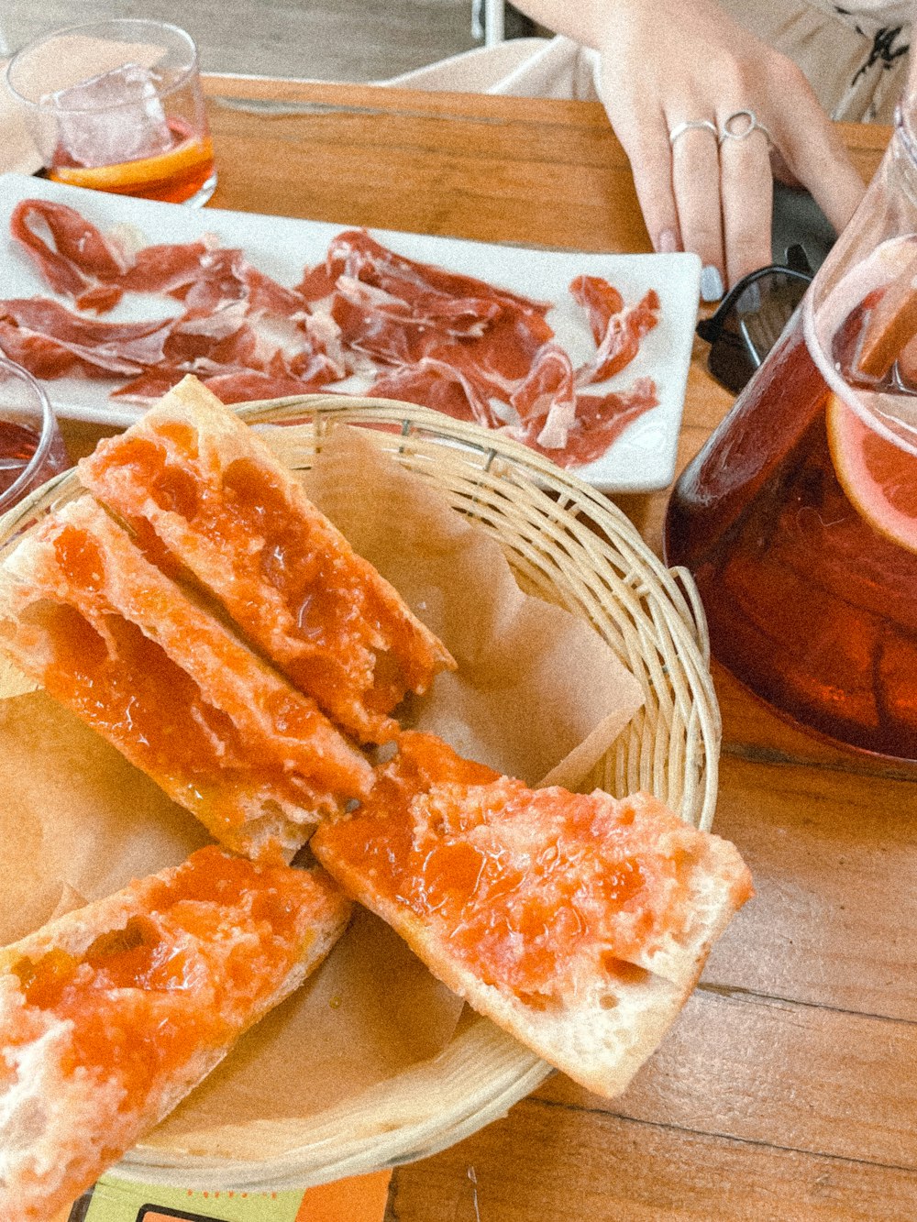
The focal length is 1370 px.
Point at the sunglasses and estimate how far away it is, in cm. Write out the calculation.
Position in the image: (754, 318)
Edges: (713, 375), (802, 248)
Size in pixels = √((802 − 713)² + (375 − 248)²) = 155 px
Physical size ≈ 5.9 cm
Distance = focal length × physical size / size in pixels = 1370 × 5.9 / 155 = 52.1 cm
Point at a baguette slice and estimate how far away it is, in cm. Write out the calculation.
Position in the image: (542, 903)
Edges: (329, 822), (696, 976)
Size in pixels = √((696 − 329)² + (976 − 822)²) = 398 px
Physical size ≈ 10.4 cm
Distance = focal length × physical size / size in pixels = 1370 × 10.4 / 398 = 35.8 cm
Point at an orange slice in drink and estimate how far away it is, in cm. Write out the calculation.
Position in the image: (141, 170)
Edges: (55, 181), (212, 157)
Size in pixels = √((212 − 55)² + (181 − 157)²) = 159 px
Physical size ≈ 7.0 cm
Distance = focal length × physical size / size in pixels = 1370 × 7.0 / 159 = 60.3 cm
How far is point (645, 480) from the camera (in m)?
0.476
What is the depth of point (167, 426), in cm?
38.5
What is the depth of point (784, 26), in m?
0.747
